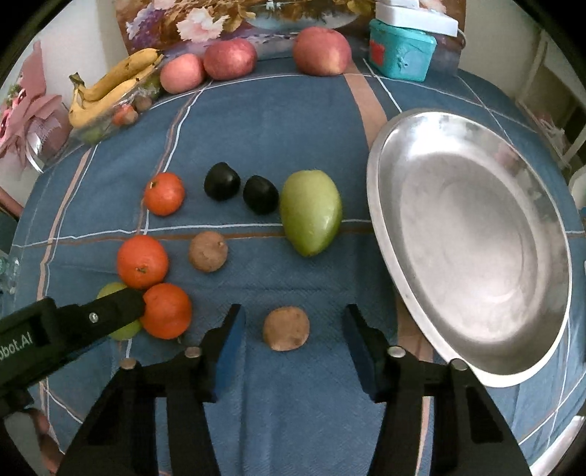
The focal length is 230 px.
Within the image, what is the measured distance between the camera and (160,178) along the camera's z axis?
14.6 cm

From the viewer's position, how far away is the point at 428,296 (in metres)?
0.121

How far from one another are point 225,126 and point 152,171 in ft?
0.286

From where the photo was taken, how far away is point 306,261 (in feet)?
0.454

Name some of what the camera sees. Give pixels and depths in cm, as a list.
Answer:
- round steel plate (471, 248): 13.0 cm
- small brown kiwi (286, 328): 11.2 cm

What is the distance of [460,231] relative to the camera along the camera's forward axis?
0.446 ft

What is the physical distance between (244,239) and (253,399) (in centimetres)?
10.3

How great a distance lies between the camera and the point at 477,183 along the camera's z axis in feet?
0.489

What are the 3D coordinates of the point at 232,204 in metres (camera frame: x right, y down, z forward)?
(-0.044, -0.035, 0.158)

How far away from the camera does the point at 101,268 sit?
15.3 centimetres

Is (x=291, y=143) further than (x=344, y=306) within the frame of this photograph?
Yes

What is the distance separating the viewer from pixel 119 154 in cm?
20.8

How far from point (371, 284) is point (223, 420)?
127mm

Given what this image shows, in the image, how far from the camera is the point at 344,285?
0.131 m

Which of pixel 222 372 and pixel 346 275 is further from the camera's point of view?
pixel 346 275

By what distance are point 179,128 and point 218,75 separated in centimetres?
10.9

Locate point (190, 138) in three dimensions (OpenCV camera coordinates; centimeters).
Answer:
(-10.4, -11.7, 19.3)

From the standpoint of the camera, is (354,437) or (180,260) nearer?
(354,437)
